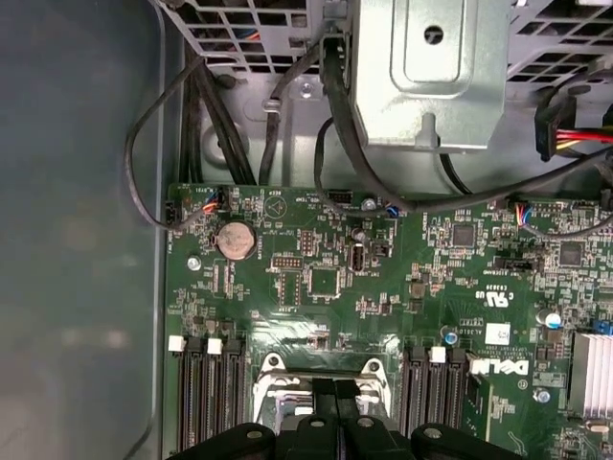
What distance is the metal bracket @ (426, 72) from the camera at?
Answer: 0.121 metres
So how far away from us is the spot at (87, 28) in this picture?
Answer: 0.137 metres
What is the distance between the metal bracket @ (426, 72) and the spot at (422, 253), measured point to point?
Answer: 0.108 metres
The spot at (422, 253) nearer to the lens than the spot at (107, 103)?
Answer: no
